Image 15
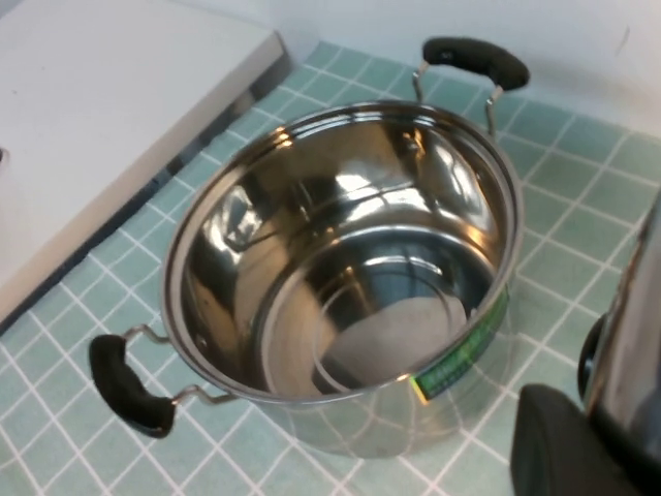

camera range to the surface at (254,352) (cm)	47.2
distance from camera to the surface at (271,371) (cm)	46.7
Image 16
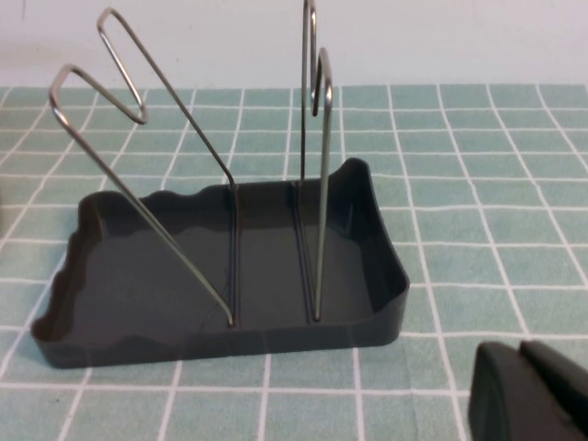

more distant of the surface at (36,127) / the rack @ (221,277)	surface at (36,127)
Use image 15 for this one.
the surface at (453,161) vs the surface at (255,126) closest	surface at (453,161)
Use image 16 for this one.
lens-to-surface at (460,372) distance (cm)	30.2
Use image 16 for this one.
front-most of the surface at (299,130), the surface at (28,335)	surface at (28,335)
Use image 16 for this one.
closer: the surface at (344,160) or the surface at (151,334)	surface at (151,334)
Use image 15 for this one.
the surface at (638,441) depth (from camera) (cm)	10.0
